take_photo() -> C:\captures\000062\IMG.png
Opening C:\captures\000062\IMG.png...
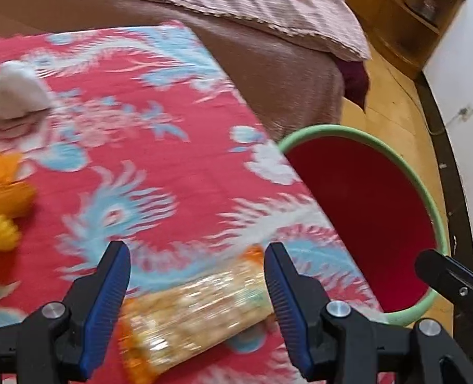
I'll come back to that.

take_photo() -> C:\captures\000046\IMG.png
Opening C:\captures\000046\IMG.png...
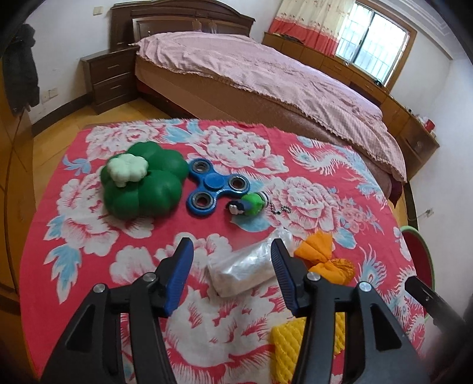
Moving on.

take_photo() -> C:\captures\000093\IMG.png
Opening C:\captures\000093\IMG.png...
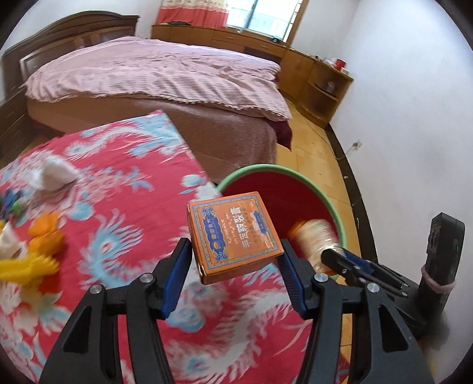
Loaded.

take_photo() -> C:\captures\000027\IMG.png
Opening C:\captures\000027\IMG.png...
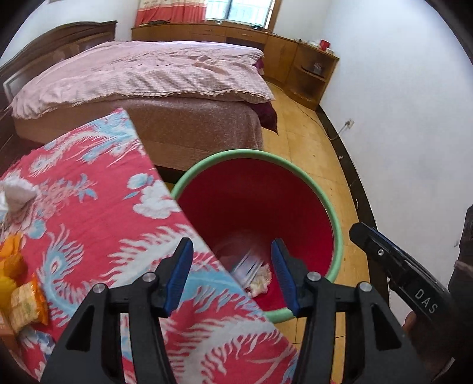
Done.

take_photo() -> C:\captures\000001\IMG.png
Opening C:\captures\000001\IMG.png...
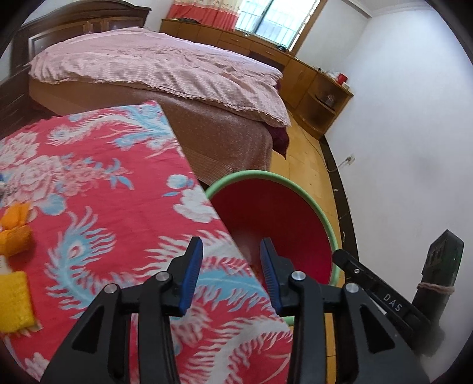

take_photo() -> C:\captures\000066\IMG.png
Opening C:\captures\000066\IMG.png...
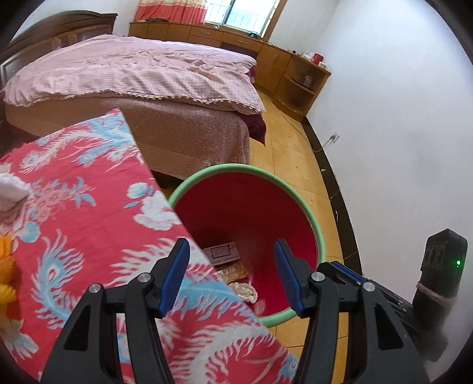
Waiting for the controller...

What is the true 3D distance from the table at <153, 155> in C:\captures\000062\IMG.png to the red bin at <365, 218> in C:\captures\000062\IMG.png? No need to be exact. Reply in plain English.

That's roughly 13 inches.

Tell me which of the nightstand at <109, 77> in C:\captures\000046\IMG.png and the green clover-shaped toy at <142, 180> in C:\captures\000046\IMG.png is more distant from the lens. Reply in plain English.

Farther: the nightstand

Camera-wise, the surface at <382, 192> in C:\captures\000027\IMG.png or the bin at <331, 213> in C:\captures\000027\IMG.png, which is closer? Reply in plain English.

The bin at <331, 213> in C:\captures\000027\IMG.png is closest.

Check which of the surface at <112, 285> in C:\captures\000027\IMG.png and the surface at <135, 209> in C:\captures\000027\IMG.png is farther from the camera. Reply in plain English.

The surface at <135, 209> in C:\captures\000027\IMG.png.

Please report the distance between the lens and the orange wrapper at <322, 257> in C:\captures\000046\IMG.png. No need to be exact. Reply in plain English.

6 inches from the camera.

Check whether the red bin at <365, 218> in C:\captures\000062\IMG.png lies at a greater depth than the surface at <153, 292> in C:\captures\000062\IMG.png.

Yes

